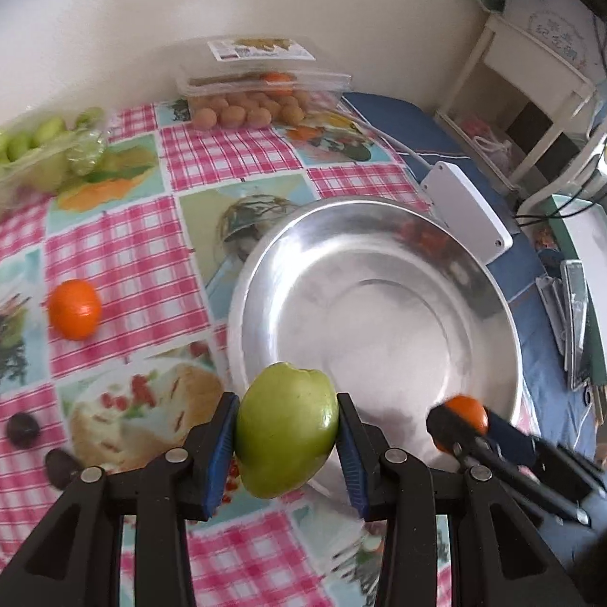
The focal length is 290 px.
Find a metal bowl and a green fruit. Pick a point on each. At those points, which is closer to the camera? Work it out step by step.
Metal bowl: at (357, 289), depth: about 21.3 cm
Green fruit: at (286, 429), depth: about 9.1 cm
Comparison: 9.1 < 21.3
Closer to the camera: green fruit
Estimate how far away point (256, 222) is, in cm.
22.1
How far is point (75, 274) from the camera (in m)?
0.181
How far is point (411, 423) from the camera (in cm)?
18.6
